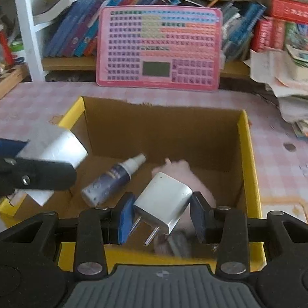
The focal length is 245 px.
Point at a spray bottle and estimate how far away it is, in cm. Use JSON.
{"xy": [114, 180], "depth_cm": 33.7}
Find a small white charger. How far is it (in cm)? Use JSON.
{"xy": [164, 205], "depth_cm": 13.2}
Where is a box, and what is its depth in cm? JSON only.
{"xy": [249, 157], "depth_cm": 24.9}
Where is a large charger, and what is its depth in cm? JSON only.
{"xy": [55, 147], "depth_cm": 14.9}
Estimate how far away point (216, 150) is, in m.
0.360
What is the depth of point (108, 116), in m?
0.359
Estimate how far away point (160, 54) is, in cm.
58.9
